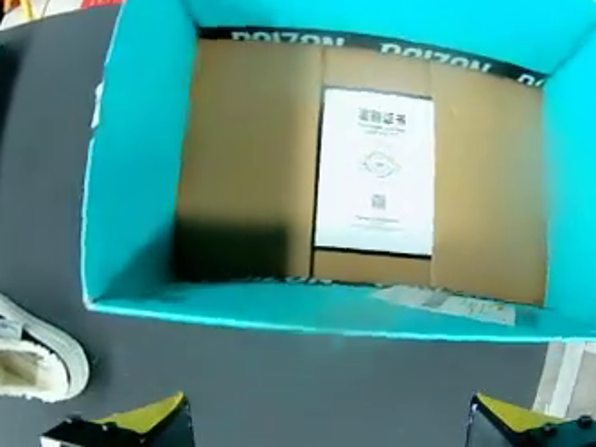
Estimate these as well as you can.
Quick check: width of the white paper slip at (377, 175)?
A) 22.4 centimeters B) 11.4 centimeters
B)
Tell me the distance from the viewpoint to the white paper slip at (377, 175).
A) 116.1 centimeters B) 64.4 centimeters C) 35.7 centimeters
C)
